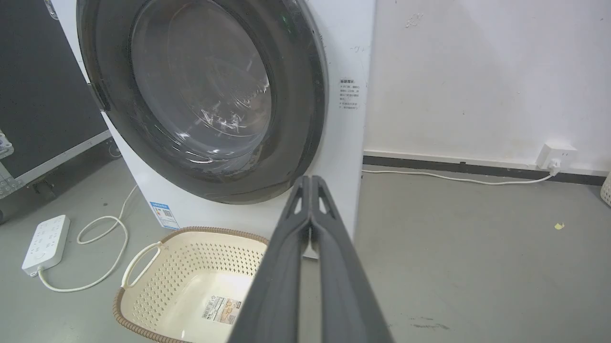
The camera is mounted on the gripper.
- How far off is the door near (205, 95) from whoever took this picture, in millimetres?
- It's 490 mm away.
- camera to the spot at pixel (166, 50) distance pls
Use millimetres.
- The spot at pixel (166, 50) sits about 442 mm away.
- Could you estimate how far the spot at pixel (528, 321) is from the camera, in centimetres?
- Approximately 49.2 cm.
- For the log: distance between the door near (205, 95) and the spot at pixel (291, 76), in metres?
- Just about 0.246 m.
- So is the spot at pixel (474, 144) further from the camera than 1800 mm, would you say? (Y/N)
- N
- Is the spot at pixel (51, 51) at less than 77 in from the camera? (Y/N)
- Y
